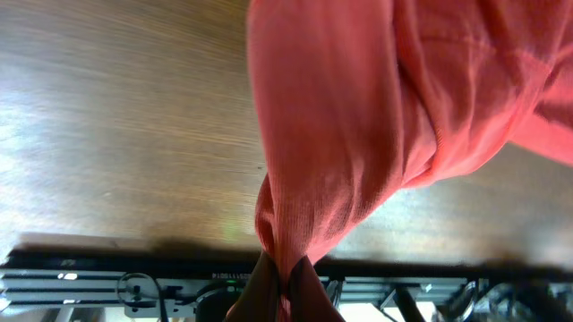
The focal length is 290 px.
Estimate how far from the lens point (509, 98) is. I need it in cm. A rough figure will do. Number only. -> 24
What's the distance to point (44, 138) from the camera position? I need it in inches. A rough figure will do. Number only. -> 8
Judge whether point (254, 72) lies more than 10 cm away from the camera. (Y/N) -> Y.
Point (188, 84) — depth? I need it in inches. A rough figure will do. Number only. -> 8
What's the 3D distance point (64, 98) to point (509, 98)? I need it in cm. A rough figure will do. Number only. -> 34
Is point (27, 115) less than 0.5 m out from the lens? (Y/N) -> Y.
